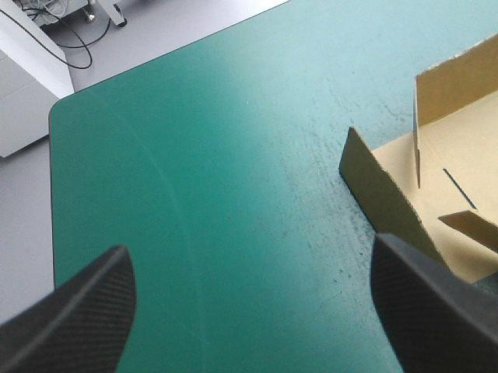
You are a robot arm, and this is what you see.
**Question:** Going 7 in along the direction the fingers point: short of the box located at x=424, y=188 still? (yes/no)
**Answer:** Yes.

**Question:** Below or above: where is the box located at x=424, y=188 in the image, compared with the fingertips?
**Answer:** Above.

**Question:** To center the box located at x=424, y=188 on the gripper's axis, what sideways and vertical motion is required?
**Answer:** Right by 8 in, then down by 4 in.

